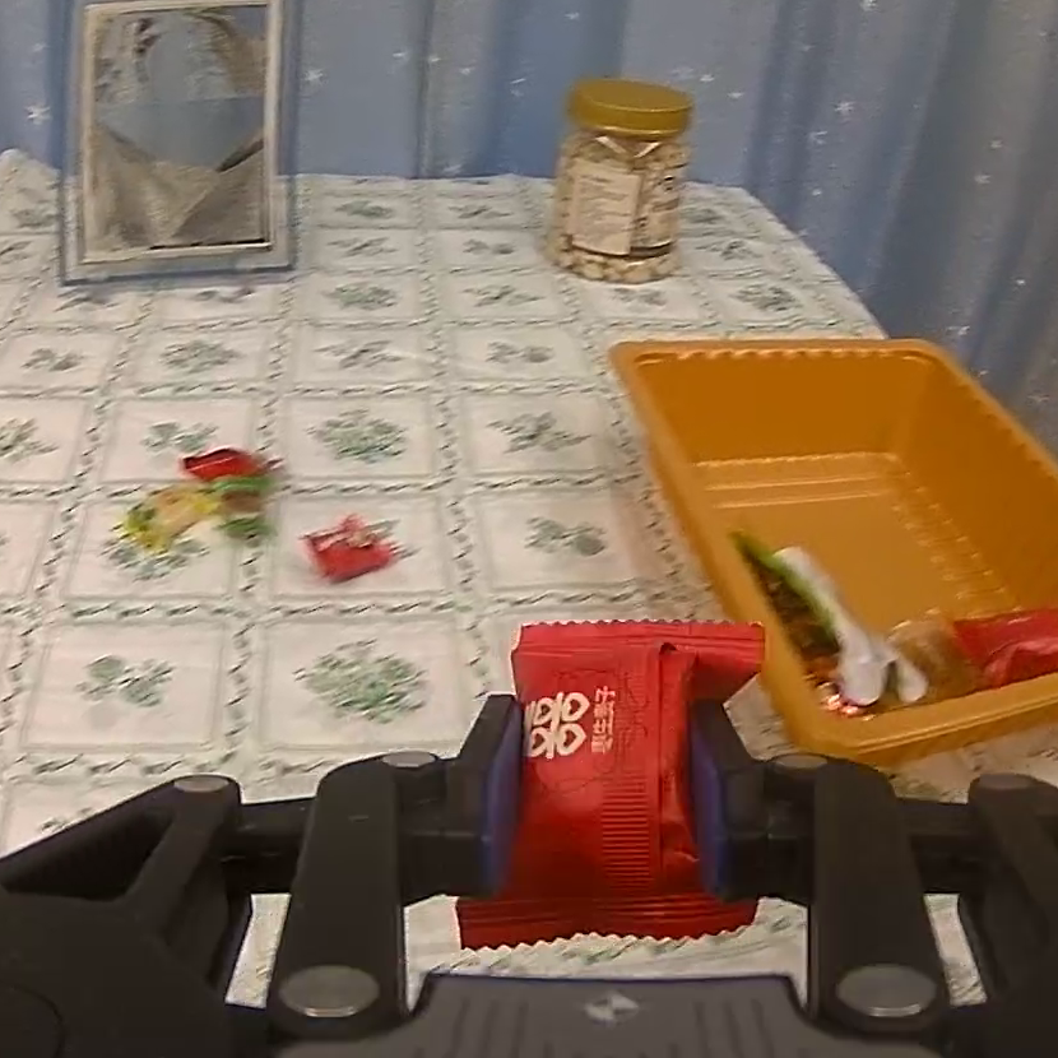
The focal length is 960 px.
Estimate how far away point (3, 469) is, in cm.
43.8
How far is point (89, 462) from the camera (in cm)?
45.6
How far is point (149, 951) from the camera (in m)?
0.060
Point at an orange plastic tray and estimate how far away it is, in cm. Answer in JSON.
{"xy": [871, 455], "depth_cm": 55.9}
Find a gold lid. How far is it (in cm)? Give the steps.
Position in the image: (602, 103)
Edges: (569, 98), (690, 118)
Span in the image = √((690 − 569)² + (118 − 98)²) = 123 px
Actual span ≈ 8.9 cm
Distance from the camera = focal length × actual span / span in the image = 960 × 8.9 / 123 = 69.5 cm
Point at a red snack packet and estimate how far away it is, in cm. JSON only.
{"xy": [602, 835], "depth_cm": 12.6}
